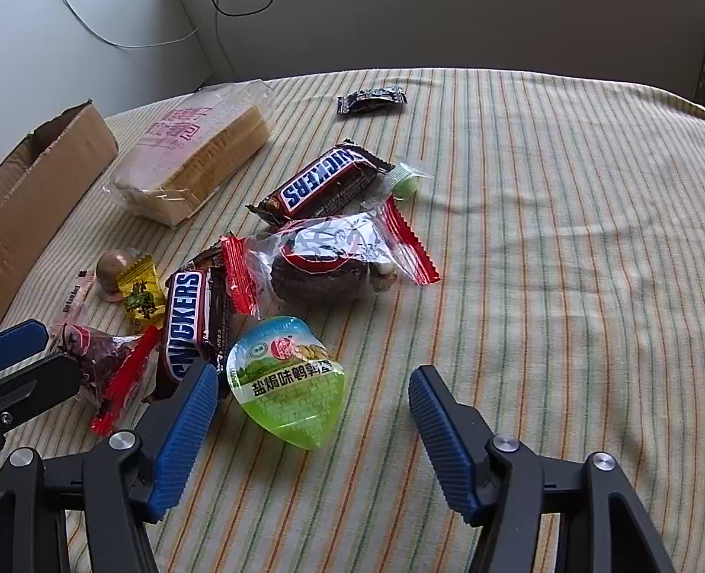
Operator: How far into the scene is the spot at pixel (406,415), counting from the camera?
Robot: 5.0 inches
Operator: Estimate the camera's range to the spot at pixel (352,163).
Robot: 7.3 inches
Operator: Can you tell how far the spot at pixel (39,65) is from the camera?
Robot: 12.5 inches
